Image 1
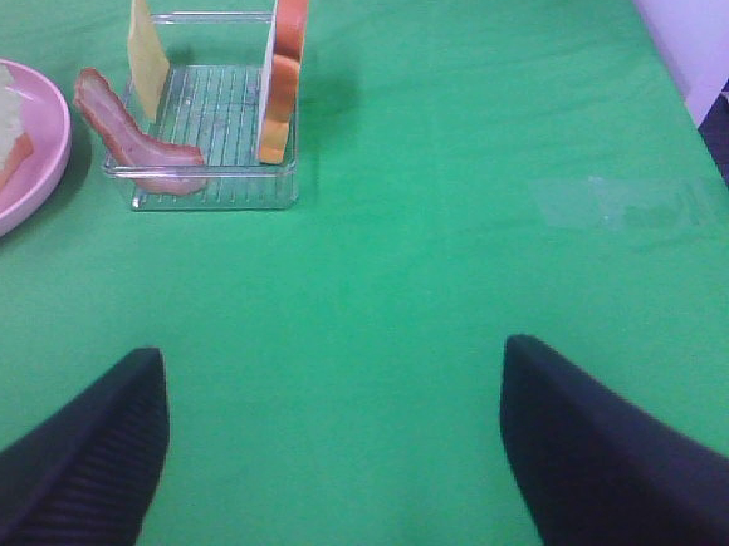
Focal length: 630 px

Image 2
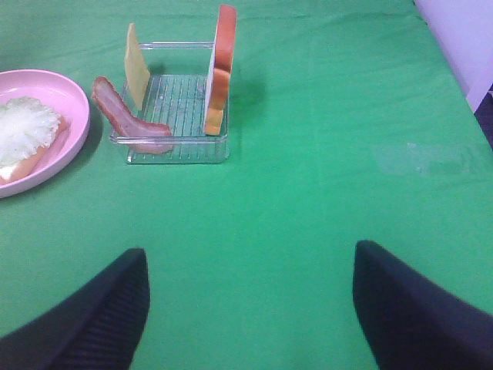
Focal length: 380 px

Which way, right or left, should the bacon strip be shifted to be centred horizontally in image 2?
right
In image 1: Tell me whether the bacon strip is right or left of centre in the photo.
left
